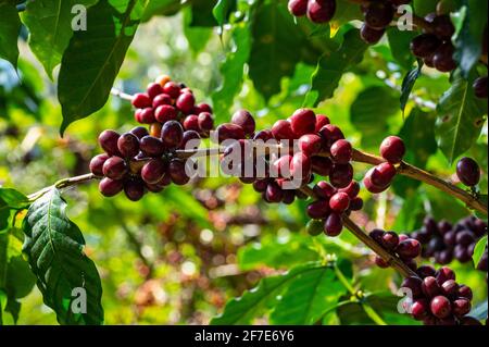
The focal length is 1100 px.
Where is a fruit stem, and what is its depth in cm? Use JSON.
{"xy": [426, 180], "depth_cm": 56.2}
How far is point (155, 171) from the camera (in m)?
0.585
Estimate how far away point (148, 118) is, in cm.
69.1
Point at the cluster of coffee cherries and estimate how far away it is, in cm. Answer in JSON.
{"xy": [152, 145], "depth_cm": 59.0}
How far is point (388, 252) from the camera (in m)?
0.611
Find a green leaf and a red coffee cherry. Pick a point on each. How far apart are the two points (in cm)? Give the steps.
Green leaf: at (61, 260), depth: about 62.3 cm
Red coffee cherry: at (468, 172), depth: about 57.4 cm
Gap in the image plane: about 22.6 cm
Depth gap = 62.3 - 57.4 = 4.9 cm
Straight-line distance = sqrt(gap in the image plane^2 + depth gap^2) = sqrt(22.6^2 + 4.9^2) = 23.1 cm
